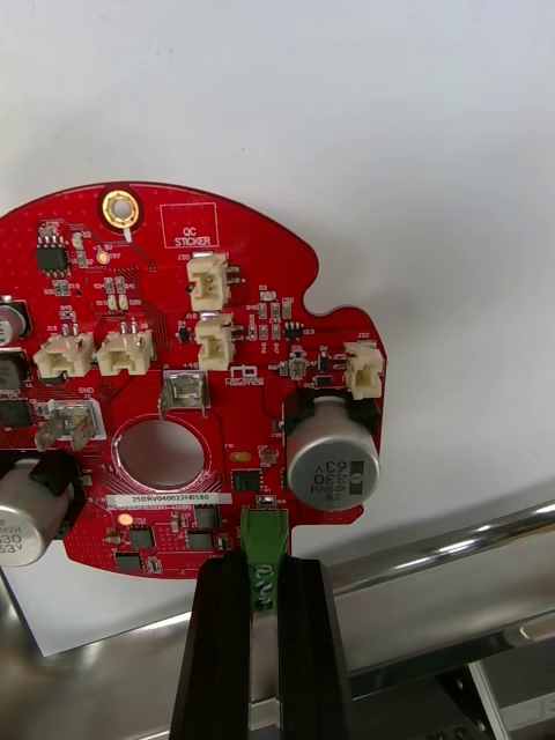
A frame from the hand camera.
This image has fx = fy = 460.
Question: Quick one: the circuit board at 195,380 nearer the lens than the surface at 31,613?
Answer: yes

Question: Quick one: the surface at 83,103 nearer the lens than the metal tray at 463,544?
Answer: yes

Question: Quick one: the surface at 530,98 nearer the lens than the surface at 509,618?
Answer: yes

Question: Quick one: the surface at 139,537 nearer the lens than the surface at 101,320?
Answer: no

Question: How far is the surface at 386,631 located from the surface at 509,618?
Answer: The vector from the surface at 386,631 to the surface at 509,618 has a length of 0.034 metres.

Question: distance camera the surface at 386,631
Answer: The picture puts the surface at 386,631 at a depth of 0.127 metres.

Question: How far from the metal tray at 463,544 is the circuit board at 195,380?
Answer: As the crow flies, the circuit board at 195,380 to the metal tray at 463,544 is 0.105 metres.

